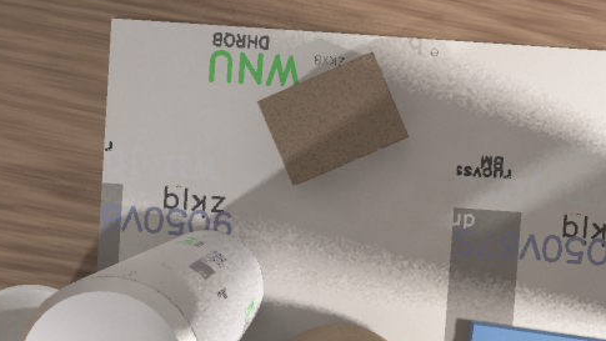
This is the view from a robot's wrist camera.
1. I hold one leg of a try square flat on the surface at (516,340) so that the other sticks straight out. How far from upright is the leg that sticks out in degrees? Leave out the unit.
0
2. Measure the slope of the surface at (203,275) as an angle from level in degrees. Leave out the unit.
90
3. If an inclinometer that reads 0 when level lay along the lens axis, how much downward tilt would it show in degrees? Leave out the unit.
84
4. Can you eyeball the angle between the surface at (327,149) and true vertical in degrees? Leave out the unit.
90
